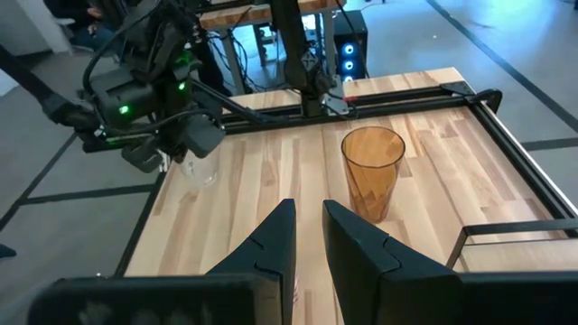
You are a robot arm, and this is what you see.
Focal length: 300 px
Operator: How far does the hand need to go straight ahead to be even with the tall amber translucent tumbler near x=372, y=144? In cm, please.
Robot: About 35.5 cm along the axis.
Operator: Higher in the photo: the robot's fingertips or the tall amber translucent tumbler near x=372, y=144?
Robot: In the photo, the tall amber translucent tumbler near x=372, y=144 appears higher than the robot's fingertips.
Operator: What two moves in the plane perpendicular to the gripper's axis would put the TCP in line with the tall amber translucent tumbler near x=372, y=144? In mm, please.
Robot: Move the gripper 124 mm to the right and 85 mm down.
